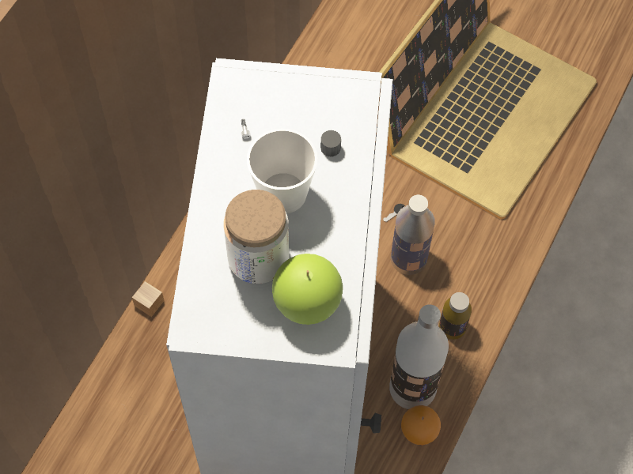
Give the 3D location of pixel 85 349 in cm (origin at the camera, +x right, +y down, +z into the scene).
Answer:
(-51.2, 25.0, 276.2)

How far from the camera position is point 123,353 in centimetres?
203.1

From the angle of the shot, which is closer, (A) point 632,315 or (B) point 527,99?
(B) point 527,99

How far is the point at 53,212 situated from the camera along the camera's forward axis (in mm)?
2283

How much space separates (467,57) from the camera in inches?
89.93

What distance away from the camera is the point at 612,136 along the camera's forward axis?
3192 millimetres

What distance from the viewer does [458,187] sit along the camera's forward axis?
7.092ft

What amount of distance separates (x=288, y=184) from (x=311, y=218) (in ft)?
0.17

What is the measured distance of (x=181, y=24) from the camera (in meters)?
2.47

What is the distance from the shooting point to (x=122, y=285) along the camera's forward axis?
2808 mm

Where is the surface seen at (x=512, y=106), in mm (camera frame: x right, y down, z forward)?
(351, -235, 2236)

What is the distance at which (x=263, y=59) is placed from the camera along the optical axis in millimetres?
3058

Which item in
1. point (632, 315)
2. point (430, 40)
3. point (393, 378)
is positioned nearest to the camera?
point (393, 378)

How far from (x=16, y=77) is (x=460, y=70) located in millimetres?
803

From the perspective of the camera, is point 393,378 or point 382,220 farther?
point 382,220

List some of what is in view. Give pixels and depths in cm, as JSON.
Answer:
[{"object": "cup", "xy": [283, 165], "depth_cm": 149.1}, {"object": "laptop", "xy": [477, 104], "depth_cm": 223.8}]

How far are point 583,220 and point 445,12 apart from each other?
1.11 metres

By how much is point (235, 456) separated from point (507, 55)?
3.131 ft
